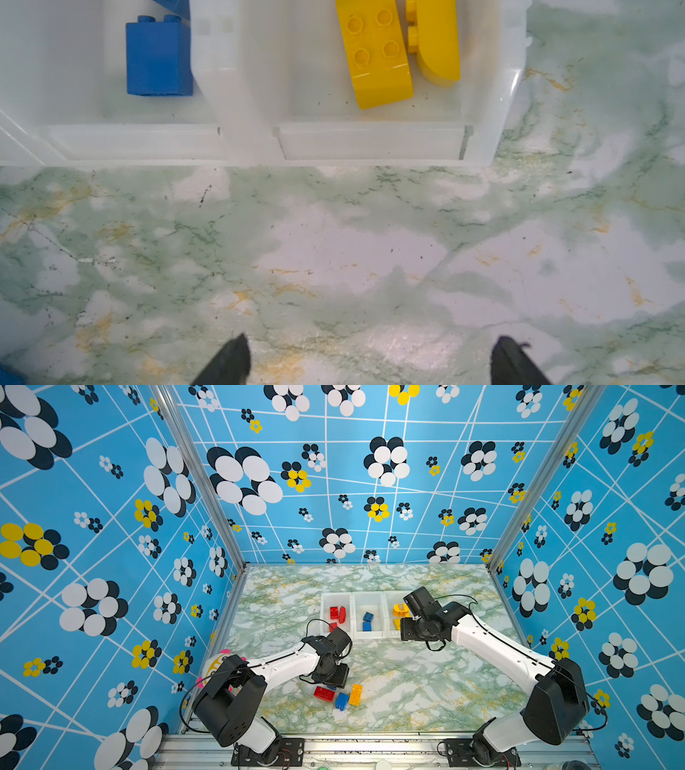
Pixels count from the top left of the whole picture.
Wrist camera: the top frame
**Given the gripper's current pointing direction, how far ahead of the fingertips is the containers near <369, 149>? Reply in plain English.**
The fingertips would draw even with the containers near <369, 149> after a forward move of 105 mm.

